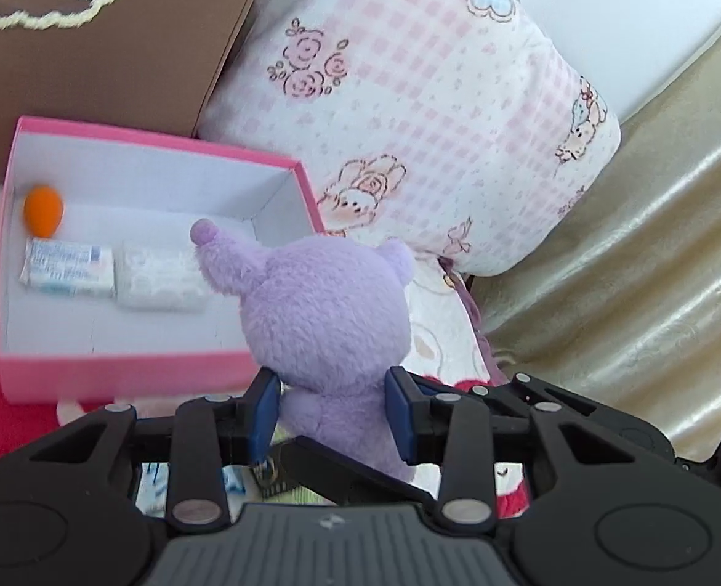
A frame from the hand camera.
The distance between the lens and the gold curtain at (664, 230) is 30.5in.
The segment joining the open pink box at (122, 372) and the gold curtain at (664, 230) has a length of 36.9in.
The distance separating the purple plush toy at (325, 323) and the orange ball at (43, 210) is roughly 13.5in.
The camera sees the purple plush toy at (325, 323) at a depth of 5.5in.
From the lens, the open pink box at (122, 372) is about 11.0in away.
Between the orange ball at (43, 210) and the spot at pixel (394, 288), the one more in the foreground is the spot at pixel (394, 288).
